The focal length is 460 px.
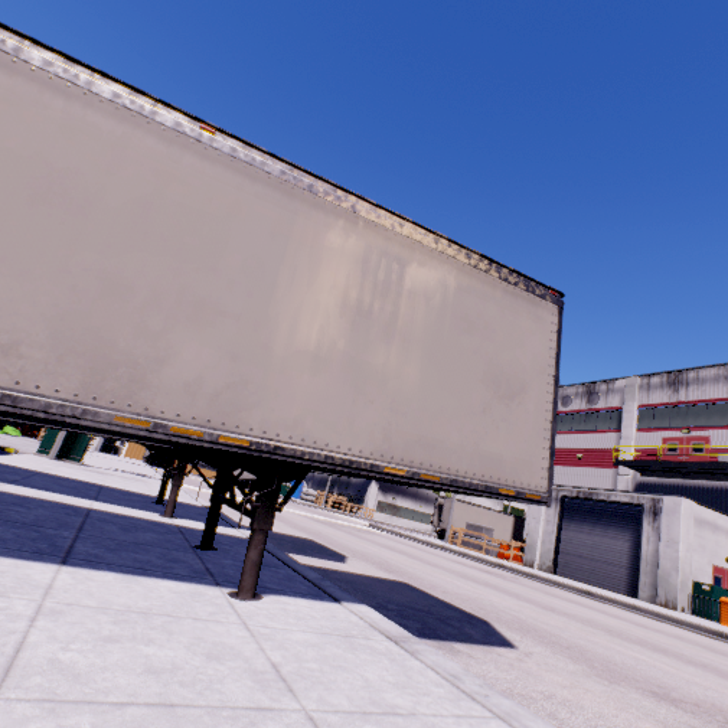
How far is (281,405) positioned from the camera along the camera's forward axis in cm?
425

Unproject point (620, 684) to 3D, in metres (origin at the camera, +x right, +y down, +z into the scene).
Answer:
(3.09, 3.84, 5.40)

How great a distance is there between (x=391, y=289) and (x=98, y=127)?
293 centimetres

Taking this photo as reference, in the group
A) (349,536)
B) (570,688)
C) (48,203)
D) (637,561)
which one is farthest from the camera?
(637,561)

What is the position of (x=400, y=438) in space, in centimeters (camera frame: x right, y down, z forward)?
(38, 77, 474)

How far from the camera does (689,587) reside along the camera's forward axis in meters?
19.8

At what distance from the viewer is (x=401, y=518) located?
204 feet

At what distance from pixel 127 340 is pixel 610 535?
26256mm

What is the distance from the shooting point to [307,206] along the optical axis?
184 inches

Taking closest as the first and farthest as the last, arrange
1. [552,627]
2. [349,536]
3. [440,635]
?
[440,635] → [552,627] → [349,536]

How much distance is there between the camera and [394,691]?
9.01ft

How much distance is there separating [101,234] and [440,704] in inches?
162

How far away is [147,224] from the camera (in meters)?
3.98

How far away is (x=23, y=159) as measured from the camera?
3.65m

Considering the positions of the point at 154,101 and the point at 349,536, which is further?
the point at 349,536

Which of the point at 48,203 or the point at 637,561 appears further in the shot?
the point at 637,561

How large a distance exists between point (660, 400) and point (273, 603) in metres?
34.9

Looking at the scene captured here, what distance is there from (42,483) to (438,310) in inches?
319

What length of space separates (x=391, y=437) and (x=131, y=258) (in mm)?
2832

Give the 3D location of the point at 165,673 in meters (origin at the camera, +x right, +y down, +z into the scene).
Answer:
(-0.95, 1.49, 2.29)

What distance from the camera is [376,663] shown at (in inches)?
125

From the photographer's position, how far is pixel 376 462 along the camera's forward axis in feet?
15.0

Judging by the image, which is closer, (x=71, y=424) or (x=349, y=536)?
(x=71, y=424)
